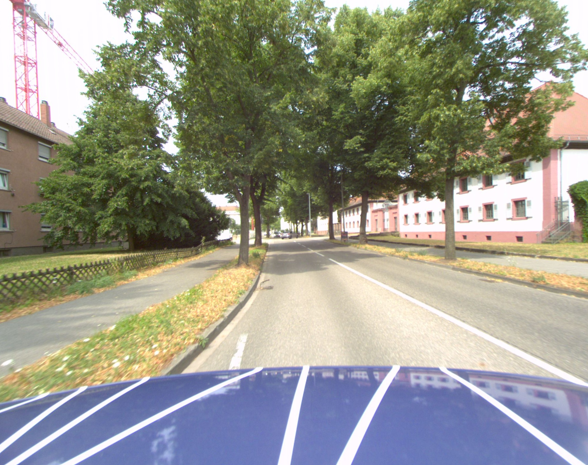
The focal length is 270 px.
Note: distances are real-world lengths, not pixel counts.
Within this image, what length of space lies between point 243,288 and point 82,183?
15986 mm

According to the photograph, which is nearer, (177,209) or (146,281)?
(146,281)

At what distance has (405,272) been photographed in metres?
10.6

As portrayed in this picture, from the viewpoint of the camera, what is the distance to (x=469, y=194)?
26.0m

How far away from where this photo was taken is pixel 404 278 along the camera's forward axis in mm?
9356

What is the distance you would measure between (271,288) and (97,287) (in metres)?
4.68

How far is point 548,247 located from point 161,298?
847 inches

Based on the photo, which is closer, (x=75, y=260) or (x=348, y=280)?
(x=348, y=280)

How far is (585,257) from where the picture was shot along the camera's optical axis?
11.0 metres

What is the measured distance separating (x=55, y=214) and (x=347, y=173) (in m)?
24.0

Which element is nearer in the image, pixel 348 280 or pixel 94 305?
pixel 94 305

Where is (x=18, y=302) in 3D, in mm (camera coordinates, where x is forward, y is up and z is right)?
(5696, -1414, -5571)

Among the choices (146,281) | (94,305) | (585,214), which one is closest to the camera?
(94,305)

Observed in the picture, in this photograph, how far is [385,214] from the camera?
49.1 m

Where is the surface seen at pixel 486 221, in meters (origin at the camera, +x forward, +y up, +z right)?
(24.03, 1.07, 18.04)

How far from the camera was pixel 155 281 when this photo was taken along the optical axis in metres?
9.29

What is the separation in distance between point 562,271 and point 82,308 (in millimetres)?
13979

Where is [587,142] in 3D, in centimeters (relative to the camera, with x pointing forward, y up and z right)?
(1785, 637, 2084)

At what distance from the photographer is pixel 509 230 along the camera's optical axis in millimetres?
21588

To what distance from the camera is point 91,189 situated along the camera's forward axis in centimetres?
1732

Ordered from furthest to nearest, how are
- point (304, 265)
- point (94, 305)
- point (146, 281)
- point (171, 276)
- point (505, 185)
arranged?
1. point (505, 185)
2. point (304, 265)
3. point (171, 276)
4. point (146, 281)
5. point (94, 305)

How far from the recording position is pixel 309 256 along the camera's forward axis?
17964 mm

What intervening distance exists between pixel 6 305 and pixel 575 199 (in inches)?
1039
